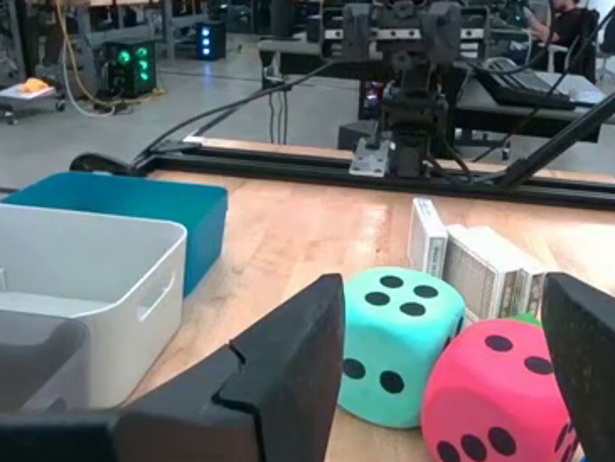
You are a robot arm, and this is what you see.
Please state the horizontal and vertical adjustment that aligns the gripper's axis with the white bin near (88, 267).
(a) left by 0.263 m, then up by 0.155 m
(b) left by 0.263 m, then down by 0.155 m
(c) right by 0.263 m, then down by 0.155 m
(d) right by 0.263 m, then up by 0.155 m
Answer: (b) left by 0.263 m, then down by 0.155 m
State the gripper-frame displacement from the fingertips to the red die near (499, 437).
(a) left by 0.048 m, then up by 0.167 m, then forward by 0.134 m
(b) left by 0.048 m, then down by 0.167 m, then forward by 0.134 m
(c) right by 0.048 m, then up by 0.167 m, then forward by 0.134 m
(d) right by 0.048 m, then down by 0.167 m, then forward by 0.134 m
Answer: (d) right by 0.048 m, then down by 0.167 m, then forward by 0.134 m
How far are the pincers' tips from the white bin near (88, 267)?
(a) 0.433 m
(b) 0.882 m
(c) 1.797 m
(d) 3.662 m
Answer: (a) 0.433 m
